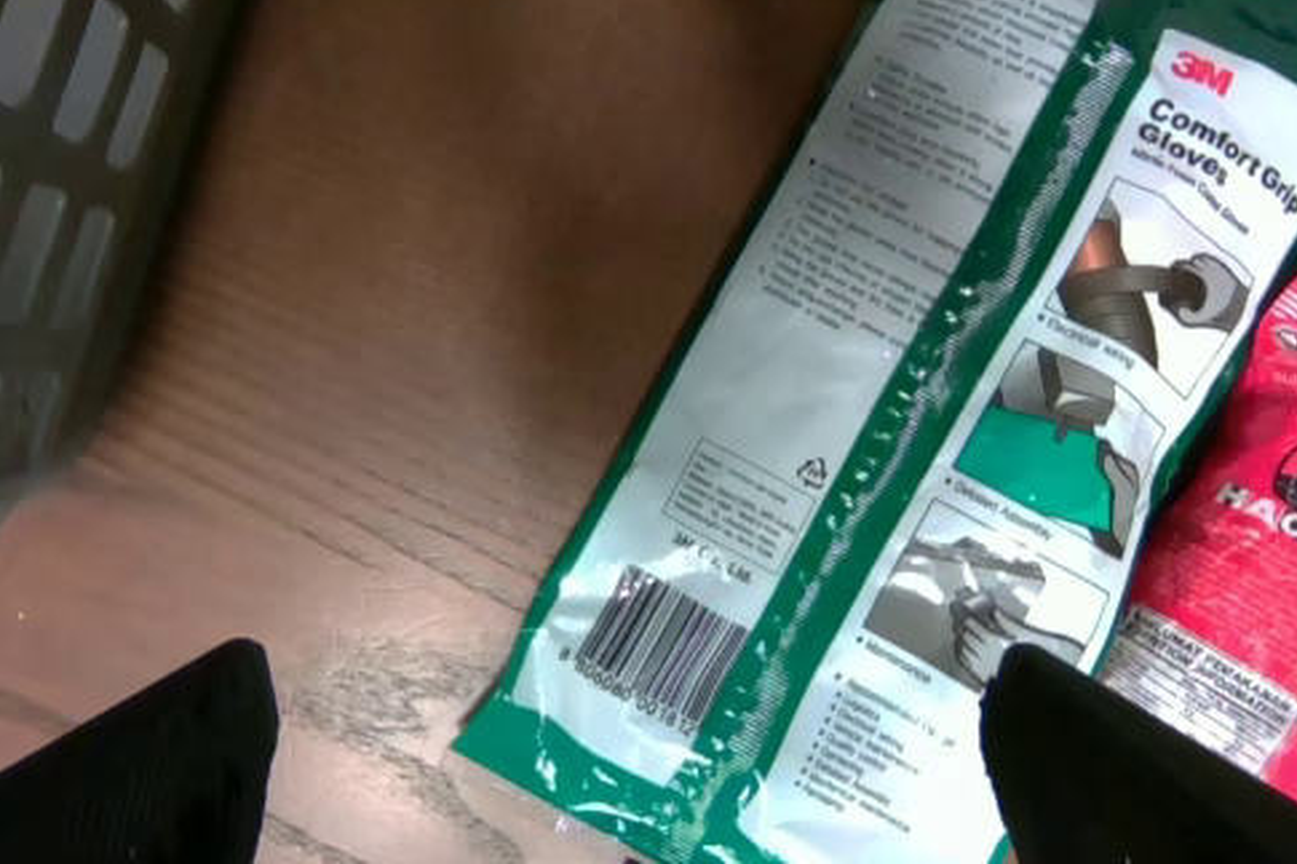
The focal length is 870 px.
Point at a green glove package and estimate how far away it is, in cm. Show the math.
Position in the image: (1113, 89)
Edge pixels: (728, 268), (1157, 497)
Apparent size = sqrt((1157 - 728)^2 + (497 - 268)^2) = 486 px
Real size ≈ 12.6 cm
Depth = focal length * real size / apparent size = 870 * 12.6 / 486 = 22.6 cm
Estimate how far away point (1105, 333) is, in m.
0.220
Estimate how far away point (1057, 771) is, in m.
0.080
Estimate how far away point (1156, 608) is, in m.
0.221
